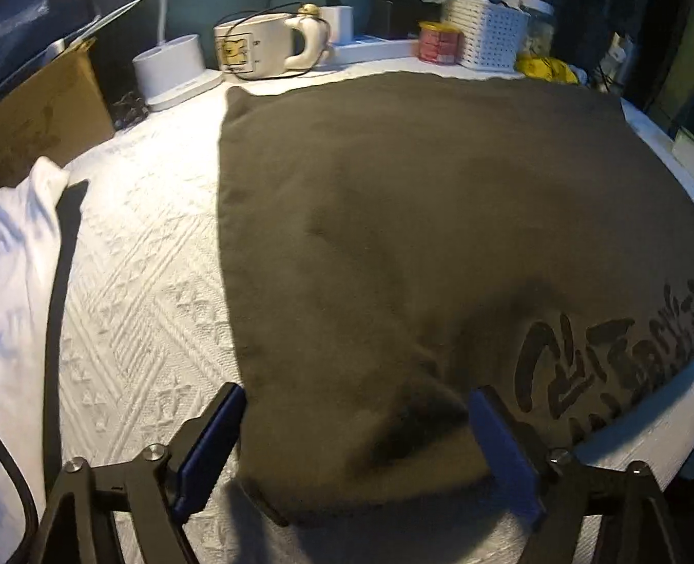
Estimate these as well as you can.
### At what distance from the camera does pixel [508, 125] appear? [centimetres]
It's roughly 22.8cm from the lens.

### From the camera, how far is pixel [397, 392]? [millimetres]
Looks like 108mm.

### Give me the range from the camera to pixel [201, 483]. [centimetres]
6.5cm from the camera.

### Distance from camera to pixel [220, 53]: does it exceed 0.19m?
yes

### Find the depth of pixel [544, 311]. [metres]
Close to 0.127m.

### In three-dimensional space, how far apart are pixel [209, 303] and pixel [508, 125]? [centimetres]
Close to 27.0cm.

